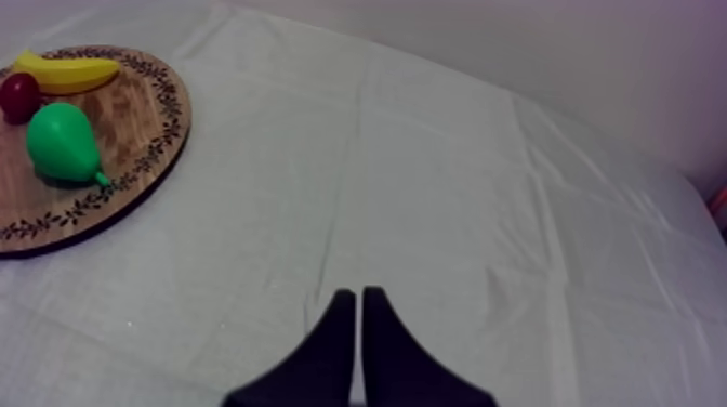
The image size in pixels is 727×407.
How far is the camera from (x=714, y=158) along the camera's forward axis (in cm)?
63.3

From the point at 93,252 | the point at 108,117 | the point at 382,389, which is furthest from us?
the point at 108,117

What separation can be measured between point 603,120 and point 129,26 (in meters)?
0.759

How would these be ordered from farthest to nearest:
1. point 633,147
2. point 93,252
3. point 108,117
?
1. point 633,147
2. point 108,117
3. point 93,252

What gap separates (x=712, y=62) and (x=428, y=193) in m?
0.594

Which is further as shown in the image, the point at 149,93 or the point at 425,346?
the point at 149,93

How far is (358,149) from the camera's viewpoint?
418mm

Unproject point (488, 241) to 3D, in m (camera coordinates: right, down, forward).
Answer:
(0.103, 0.034, 0.375)

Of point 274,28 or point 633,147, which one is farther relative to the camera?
point 633,147

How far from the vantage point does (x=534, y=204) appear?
1.428 ft

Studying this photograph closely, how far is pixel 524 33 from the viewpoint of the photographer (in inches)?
22.07

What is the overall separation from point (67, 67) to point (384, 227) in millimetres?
380

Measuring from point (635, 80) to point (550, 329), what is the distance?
484mm

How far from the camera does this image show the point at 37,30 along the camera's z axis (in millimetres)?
440

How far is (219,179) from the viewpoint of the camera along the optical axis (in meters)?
0.347

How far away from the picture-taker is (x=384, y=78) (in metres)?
0.534

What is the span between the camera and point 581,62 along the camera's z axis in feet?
1.872

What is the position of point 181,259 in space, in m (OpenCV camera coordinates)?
(-0.143, 0.040, 0.284)

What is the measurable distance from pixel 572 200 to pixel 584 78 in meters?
0.250

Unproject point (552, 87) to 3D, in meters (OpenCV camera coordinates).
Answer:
(0.279, -0.187, 0.606)

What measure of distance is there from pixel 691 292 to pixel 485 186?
1.021ft

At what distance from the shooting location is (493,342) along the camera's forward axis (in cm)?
30.2
